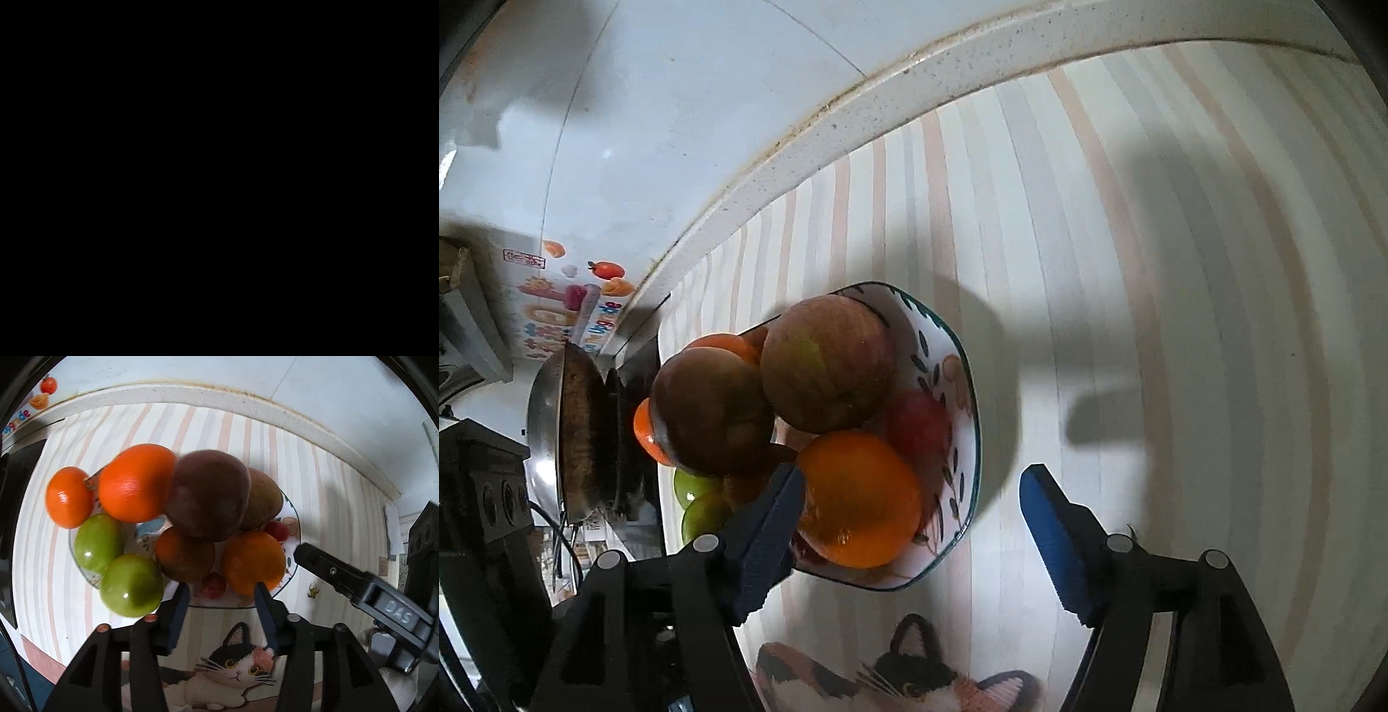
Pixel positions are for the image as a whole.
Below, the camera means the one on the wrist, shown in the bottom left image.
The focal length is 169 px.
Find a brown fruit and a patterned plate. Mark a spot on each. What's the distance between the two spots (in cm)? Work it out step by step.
Brown fruit: pixel (185, 556), depth: about 13.0 cm
Patterned plate: pixel (291, 572), depth: about 18.4 cm
Gap in the image plane: about 11.3 cm
Depth gap = 18.4 - 13.0 = 5.4 cm
Distance = sqrt(gap in the image plane^2 + depth gap^2) = sqrt(11.3^2 + 5.4^2) = 12.5 cm
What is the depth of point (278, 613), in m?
0.08
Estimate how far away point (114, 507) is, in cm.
11.9
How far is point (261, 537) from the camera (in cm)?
15.1
